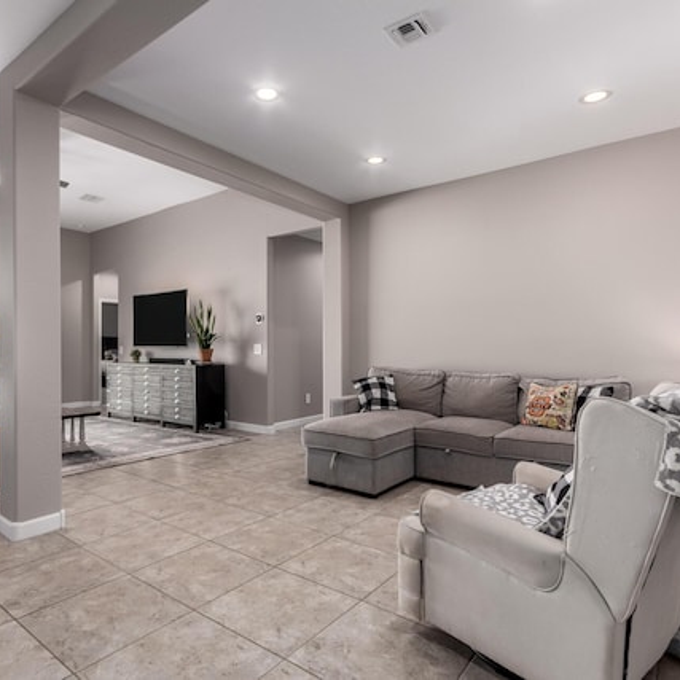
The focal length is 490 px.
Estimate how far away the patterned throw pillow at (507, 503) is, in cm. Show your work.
Opposite edges: (463, 493), (540, 526)
Physical size ≈ 35.7 cm
Apparent size = √((540 - 463)² + (526 - 493)²) = 84 px
Depth = focal length × physical size / apparent size = 490 × 35.7 / 84 = 208.2 cm
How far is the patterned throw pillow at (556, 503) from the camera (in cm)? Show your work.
Opposite edges: (568, 468), (555, 538)
Physical size ≈ 23.0 cm
Apparent size = √((568 - 555)² + (538 - 468)²) = 71 px
Depth = focal length × physical size / apparent size = 490 × 23.0 / 71 = 158.7 cm
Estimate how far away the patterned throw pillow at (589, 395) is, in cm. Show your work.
Opposite edges: (574, 417), (614, 387)
Physical size ≈ 37.7 cm
Apparent size = √((614 - 574)² + (417 - 387)²) = 50 px
Depth = focal length × physical size / apparent size = 490 × 37.7 / 50 = 369.5 cm
